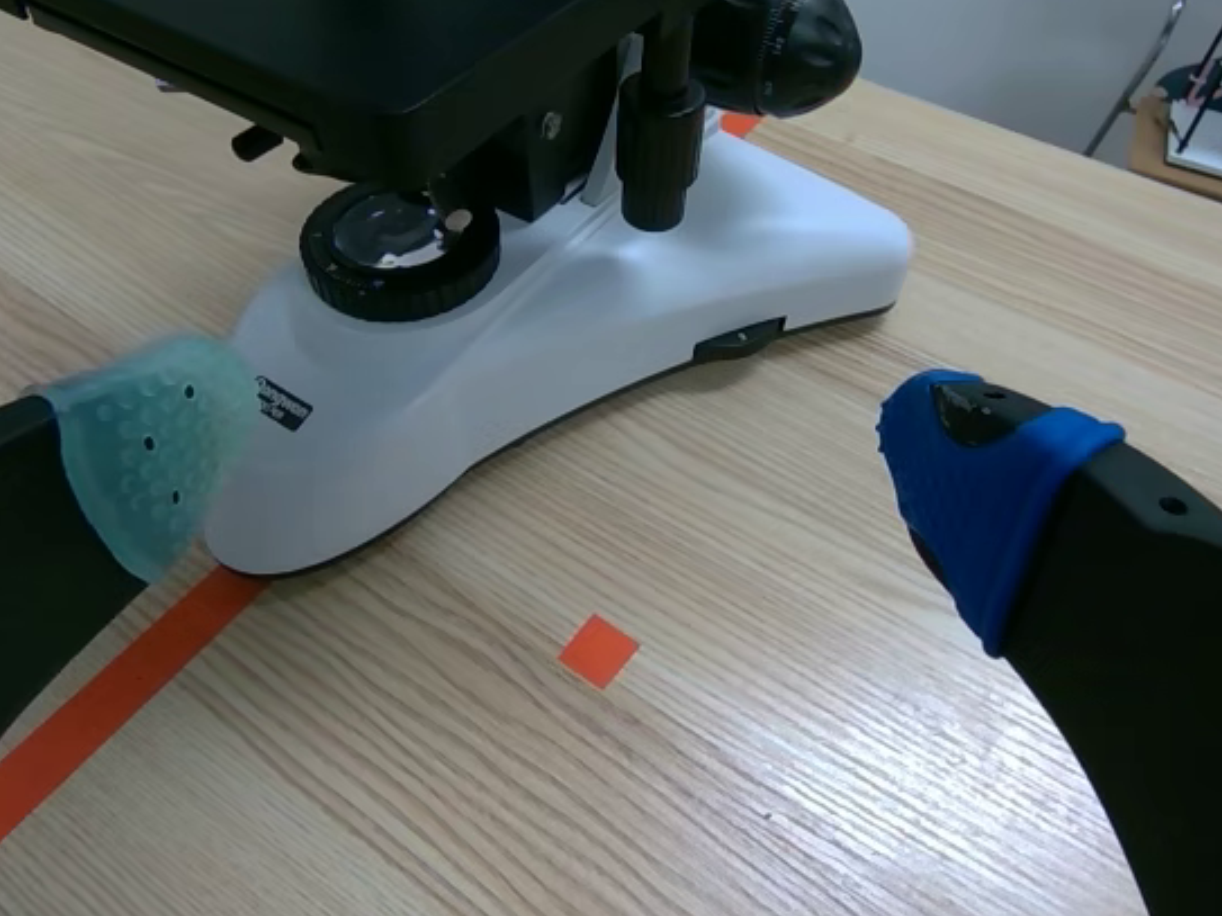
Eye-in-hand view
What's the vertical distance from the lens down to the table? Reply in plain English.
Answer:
The camera is at 27.5 centimeters.
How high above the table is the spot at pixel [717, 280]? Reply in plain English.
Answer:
Its height is 4.8 centimeters.
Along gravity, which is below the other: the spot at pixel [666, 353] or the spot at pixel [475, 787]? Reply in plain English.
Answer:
It's the spot at pixel [475, 787].
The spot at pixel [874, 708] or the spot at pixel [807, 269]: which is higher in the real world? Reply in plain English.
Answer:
The spot at pixel [807, 269] is higher.
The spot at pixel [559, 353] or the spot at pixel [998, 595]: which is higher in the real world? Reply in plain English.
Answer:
It's the spot at pixel [998, 595].
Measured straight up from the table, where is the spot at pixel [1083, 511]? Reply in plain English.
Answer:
It's 20.5 centimeters up.
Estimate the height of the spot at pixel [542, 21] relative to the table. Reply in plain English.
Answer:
Its height is 18.6 centimeters.
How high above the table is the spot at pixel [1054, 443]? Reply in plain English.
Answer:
It's 20.7 centimeters up.
